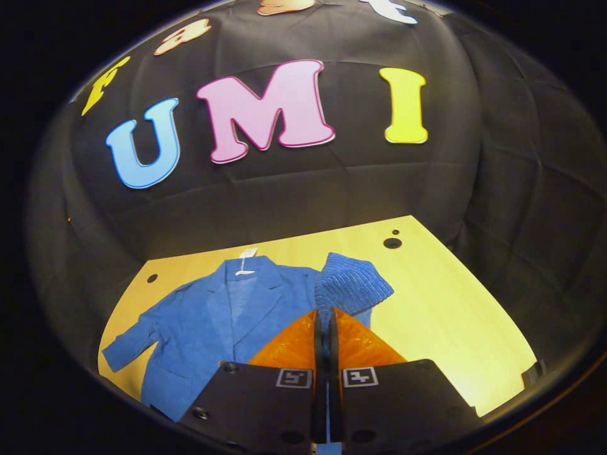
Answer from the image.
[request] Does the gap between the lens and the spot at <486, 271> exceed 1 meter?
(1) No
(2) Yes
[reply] (1)
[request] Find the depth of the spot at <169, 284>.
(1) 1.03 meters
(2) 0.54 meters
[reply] (2)
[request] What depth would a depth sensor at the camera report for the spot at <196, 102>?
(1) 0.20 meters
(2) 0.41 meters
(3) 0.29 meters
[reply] (2)
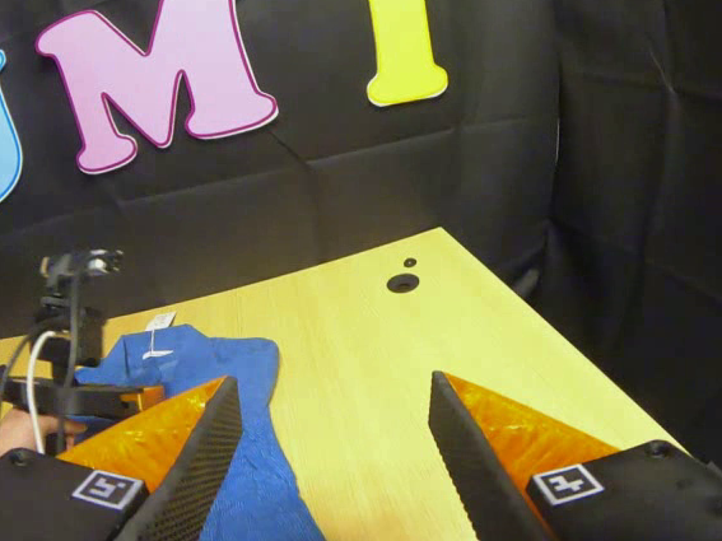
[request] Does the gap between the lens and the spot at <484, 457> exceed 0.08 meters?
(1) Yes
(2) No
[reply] (1)
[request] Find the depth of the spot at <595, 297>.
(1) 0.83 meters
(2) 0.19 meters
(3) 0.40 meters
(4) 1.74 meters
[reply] (1)
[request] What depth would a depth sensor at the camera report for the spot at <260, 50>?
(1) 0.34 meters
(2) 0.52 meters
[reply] (2)
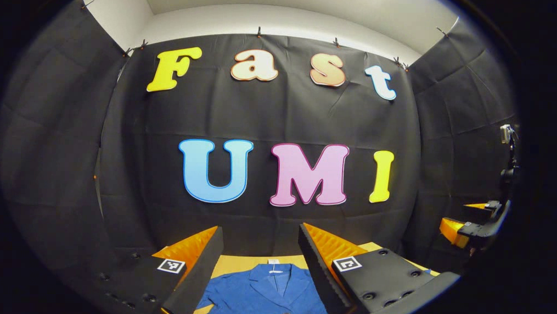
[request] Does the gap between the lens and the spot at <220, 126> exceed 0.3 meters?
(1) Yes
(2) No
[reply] (1)
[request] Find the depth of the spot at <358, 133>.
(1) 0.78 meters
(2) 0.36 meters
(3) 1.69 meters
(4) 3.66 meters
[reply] (1)
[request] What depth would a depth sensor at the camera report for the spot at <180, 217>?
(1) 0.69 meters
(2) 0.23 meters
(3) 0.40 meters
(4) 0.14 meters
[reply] (1)
